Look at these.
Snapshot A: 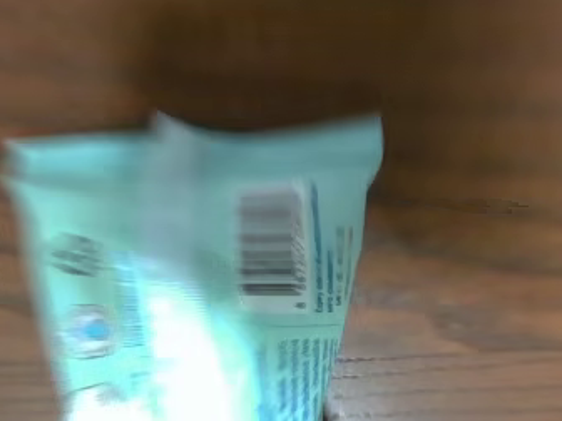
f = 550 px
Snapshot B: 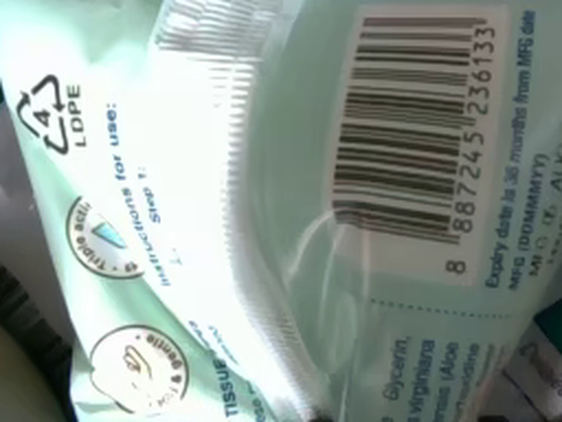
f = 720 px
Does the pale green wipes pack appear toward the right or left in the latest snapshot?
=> right
